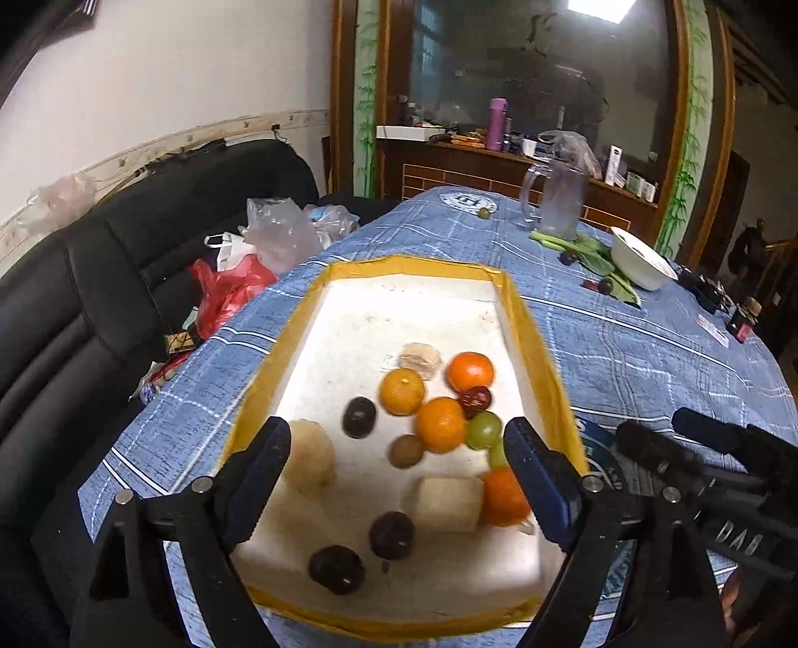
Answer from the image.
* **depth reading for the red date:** 19.8 cm
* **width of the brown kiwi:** 2.3 cm
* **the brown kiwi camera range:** 17.3 cm
